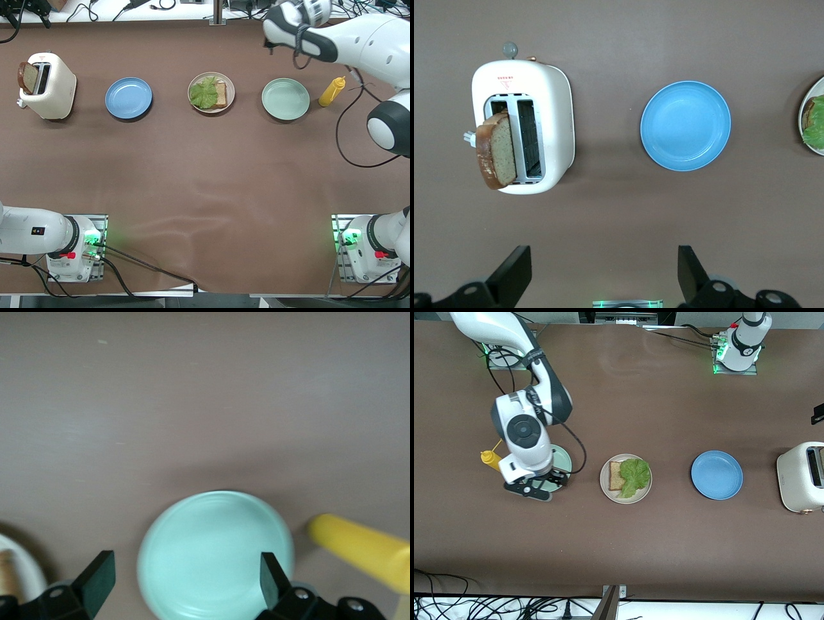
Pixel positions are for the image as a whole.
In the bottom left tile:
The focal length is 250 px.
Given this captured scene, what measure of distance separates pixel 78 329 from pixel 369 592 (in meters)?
0.572

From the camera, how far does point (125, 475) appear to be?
32.4cm

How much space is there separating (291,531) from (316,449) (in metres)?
0.126

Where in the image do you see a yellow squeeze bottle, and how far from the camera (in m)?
(362, 550), 0.266 m

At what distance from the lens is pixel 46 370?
29.9cm

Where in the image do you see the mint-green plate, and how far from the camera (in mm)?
[214,553], 346 mm

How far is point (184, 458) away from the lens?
13.14 inches

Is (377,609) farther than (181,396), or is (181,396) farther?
(181,396)

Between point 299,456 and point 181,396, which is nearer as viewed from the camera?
point 181,396

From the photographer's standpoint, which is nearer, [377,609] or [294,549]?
[377,609]

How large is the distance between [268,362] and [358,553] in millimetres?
262

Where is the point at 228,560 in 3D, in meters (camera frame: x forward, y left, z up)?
(0.350, -0.032, -0.132)

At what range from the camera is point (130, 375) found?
0.314 m

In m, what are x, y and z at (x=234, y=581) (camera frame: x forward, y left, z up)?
(0.353, -0.039, -0.164)

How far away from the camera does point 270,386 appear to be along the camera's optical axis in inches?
13.48

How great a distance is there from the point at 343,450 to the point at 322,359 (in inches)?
5.33

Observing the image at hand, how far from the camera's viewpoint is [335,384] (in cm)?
35.7

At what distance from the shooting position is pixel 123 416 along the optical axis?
1.041 feet

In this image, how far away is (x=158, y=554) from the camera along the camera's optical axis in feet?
1.077
